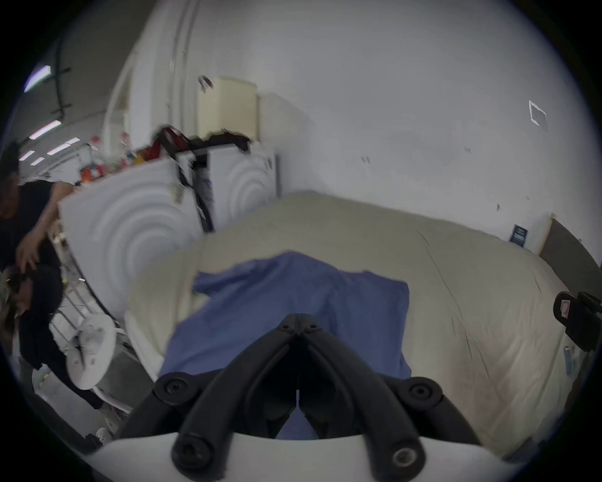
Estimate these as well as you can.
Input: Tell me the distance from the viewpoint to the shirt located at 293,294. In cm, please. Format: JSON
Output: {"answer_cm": 39.4}
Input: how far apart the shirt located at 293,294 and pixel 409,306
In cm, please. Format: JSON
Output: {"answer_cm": 27.2}
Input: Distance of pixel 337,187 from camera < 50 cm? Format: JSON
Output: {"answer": false}
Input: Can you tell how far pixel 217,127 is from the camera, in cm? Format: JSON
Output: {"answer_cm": 83.8}
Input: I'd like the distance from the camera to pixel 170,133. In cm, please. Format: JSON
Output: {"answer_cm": 45.9}
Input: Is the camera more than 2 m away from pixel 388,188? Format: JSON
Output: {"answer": false}
